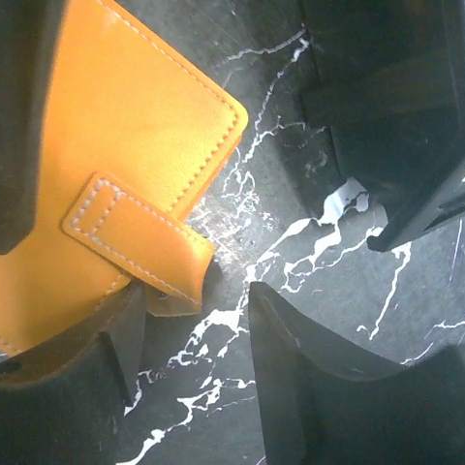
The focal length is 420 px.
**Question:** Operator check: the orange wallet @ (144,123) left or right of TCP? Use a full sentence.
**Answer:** Aligning the TCP with the orange wallet requires a shift to the left.

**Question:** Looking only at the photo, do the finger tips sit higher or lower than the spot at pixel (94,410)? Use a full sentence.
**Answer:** The finger tips are higher in the photo.

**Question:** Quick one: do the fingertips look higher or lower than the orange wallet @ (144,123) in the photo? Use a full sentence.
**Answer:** The fingertips are lower in the photo.

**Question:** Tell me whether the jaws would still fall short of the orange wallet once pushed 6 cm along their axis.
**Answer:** No.

